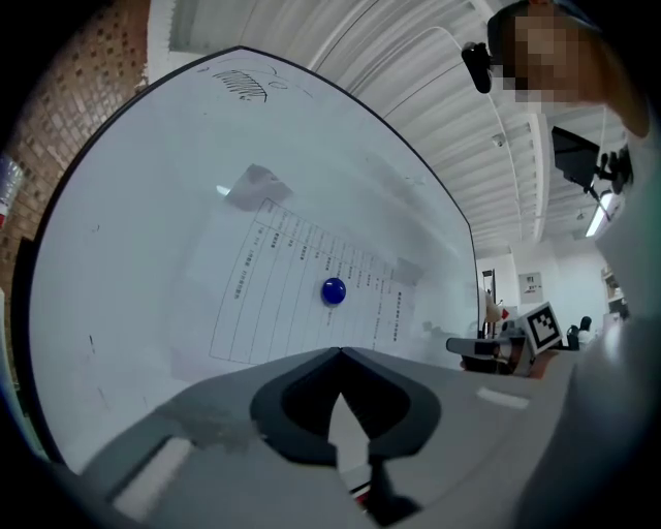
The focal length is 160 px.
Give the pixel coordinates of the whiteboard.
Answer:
(155, 207)

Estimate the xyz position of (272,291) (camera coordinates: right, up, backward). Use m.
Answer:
(-0.054, -0.024, -0.134)

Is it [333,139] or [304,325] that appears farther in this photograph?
[333,139]

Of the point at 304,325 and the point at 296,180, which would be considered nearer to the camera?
the point at 304,325

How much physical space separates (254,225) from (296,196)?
0.059 m

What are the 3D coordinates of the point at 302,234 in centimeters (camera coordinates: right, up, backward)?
(-3.1, 3.3, -16.0)

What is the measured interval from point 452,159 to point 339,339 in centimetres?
171.5

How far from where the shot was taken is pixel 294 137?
17.4cm

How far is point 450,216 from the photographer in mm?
482

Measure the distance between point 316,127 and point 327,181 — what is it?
0.358ft

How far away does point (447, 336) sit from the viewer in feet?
1.047

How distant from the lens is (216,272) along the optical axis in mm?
111

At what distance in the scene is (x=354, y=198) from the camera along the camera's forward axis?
214mm

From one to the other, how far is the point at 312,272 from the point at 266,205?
0.082m

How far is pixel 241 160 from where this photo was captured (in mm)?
132

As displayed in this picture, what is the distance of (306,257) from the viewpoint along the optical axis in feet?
0.520

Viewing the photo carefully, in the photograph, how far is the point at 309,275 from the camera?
0.157 metres

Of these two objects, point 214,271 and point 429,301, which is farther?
point 429,301
